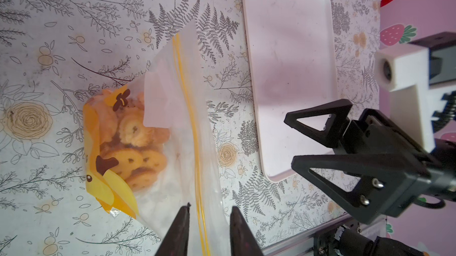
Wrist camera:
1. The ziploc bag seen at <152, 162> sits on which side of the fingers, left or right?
Should be left.
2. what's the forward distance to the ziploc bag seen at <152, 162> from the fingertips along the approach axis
Looks like 8.5 cm.
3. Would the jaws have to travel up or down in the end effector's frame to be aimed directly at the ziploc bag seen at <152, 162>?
The gripper should go down.
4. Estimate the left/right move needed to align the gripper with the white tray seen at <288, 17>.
Looks like 16.5 cm right.
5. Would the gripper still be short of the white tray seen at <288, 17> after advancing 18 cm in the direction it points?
yep
